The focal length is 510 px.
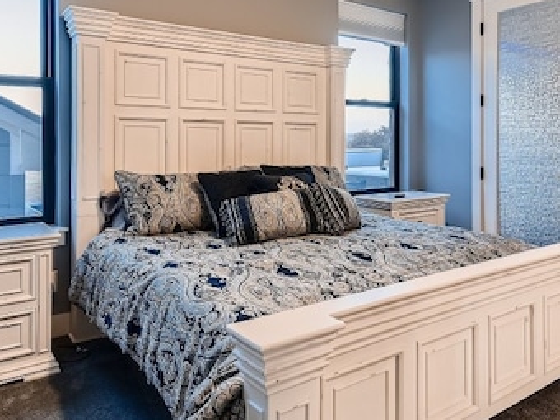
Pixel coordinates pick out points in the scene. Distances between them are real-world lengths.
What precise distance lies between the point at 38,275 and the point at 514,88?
3506 millimetres

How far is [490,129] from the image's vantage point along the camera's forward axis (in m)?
4.08

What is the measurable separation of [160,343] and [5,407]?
1.03m

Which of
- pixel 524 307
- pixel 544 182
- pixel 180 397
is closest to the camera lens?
pixel 180 397

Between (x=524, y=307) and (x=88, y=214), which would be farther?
(x=88, y=214)

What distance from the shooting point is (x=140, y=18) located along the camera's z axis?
3.19 meters

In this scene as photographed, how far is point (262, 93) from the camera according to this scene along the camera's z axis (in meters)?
3.60

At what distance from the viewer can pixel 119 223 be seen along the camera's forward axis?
3.00 m

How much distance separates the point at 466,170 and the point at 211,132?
2286 mm

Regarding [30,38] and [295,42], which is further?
[295,42]

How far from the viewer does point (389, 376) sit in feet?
5.36

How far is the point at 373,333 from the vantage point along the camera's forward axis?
155 centimetres

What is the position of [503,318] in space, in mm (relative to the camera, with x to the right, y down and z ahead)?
(854, 408, 1936)

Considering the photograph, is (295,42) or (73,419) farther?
(295,42)

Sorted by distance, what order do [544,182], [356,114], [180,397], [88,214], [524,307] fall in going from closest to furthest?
[180,397]
[524,307]
[88,214]
[544,182]
[356,114]

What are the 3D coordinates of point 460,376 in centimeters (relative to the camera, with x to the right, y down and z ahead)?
(64, 57, 182)

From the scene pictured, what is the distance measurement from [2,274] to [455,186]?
11.3 feet

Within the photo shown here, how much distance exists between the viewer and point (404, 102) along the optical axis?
464 cm

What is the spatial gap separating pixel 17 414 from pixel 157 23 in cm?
214

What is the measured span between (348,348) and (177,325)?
596 mm

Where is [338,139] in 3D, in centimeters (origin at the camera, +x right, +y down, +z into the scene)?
(47, -56, 393)

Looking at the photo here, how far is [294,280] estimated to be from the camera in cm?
190

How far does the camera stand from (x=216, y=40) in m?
3.35
